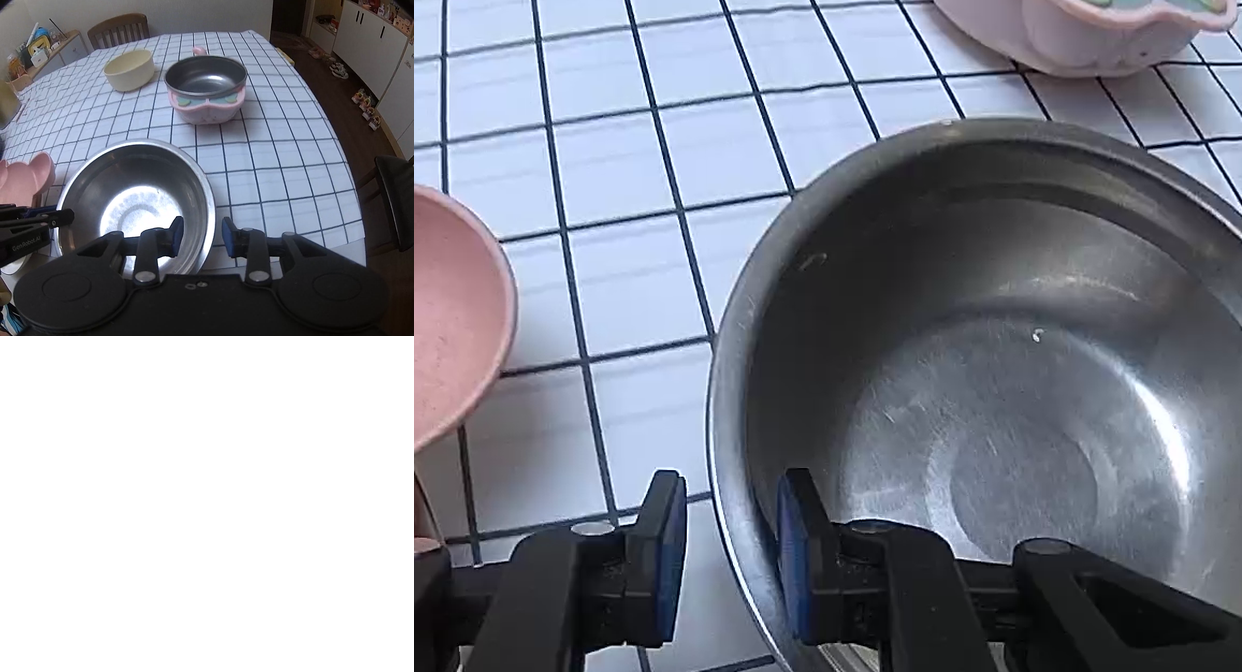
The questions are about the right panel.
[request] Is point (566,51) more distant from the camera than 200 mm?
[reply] yes
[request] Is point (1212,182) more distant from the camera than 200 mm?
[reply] yes
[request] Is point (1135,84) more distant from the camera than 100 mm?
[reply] yes
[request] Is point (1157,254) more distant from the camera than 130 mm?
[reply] yes
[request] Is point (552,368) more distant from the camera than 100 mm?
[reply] yes
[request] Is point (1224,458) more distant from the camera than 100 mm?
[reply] yes
